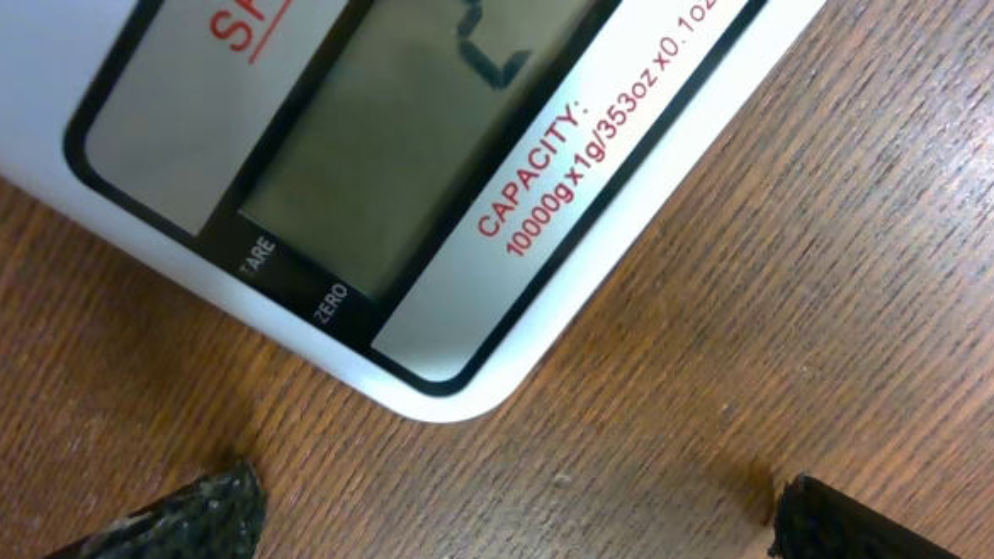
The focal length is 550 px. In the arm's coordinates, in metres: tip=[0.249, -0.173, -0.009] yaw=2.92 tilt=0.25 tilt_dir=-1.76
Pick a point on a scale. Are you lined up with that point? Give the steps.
Scale: at (389, 167)
Spot straight below the gripper: (524, 489)
Error right in the picture ≈ -0.017 m
Error up in the picture ≈ 0.056 m
Picture right, in the arm's axes = (cos(yaw), sin(yaw)) = (cos(2.92), sin(2.92)) = (-0.976, 0.220)
Picture up, in the arm's axes = (-sin(yaw), cos(yaw)) = (-0.220, -0.976)
Move = error right * picture right + error up * picture up = -0.017 * (-0.976, 0.220) + 0.056 * (-0.220, -0.976) = (0.004, -0.058) m
Target = tip + move = (0.249, -0.173) + (0.004, -0.058) = (0.253, -0.231) m
Length of the move = sqrt(0.004^2 + (-0.058)^2) = 0.058 m
Lined up (within 0.02 m)? 0.058 >= 0.02, so no
